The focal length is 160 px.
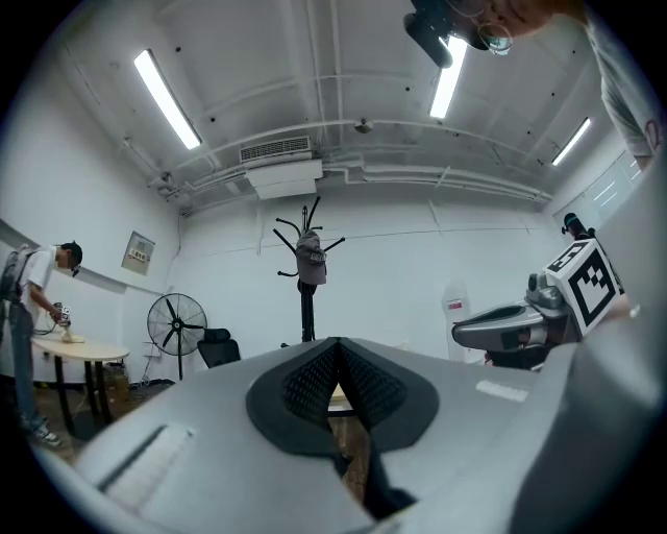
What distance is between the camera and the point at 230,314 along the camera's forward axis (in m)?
1.70

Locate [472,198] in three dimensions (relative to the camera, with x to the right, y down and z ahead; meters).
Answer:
(2.473, -1.159, 2.188)

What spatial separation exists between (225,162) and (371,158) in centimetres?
207.9

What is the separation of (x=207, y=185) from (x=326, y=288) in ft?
7.64

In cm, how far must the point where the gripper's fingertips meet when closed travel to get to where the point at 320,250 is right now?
50.6

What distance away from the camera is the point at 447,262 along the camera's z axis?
1837mm

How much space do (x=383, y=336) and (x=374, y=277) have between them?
2.207ft

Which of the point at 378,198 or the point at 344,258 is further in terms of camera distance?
the point at 378,198

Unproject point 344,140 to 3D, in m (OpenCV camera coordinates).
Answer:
(0.115, -1.666, 1.814)

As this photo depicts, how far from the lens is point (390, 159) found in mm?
1958

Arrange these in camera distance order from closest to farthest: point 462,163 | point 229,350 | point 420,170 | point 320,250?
point 320,250 → point 229,350 → point 420,170 → point 462,163

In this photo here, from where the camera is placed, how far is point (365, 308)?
1706 millimetres

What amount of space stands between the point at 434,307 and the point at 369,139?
93.14 inches

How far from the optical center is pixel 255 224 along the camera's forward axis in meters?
2.12

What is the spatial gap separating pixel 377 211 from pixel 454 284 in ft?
4.52

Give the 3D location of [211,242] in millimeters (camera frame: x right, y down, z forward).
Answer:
(-1939, -312, 2048)

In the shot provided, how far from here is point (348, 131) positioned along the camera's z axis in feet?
5.77

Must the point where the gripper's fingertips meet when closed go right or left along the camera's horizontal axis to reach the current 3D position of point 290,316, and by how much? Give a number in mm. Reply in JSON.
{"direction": "left", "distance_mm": 529}

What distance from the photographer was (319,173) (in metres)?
1.78

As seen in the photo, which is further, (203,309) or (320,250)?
(203,309)

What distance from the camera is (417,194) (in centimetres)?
221.8

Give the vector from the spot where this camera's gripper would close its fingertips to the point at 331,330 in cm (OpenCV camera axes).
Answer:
(-5.2, 68.9, 152.9)

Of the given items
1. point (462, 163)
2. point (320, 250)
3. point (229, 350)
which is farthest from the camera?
point (462, 163)

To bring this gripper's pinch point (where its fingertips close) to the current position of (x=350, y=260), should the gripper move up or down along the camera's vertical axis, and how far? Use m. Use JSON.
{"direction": "up", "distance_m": 0.083}

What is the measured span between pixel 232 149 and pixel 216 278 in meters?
1.81

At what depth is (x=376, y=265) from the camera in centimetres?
187.0

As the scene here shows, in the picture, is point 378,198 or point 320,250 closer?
point 320,250
